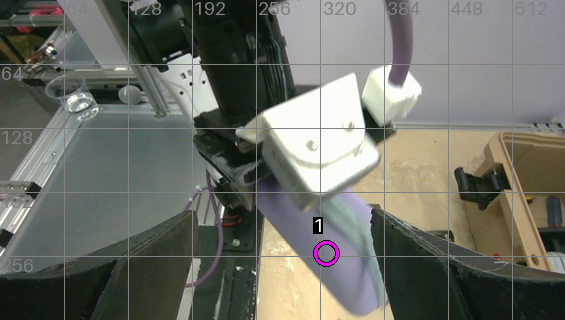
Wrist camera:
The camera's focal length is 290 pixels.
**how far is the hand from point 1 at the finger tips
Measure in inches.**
1.9 inches

